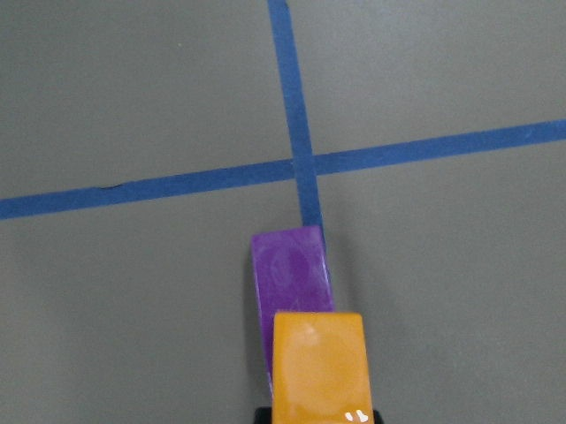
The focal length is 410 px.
the depth at the orange trapezoid seen at <318, 366>? In cm, please.
Maybe 13.8 cm.

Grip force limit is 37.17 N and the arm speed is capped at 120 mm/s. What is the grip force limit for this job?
37.17 N

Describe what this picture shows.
An orange block at the gripper partly covers a purple block below it, on a grey surface marked with crossing blue lines.

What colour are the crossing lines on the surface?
The crossing lines are blue.

the depth at point <51, 209>? In cm, please.
Maybe 20.1 cm.

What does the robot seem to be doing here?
Handling or stacking blocks

The purple block seen at <291, 269> — depth? In cm, please.
That's 17.4 cm.

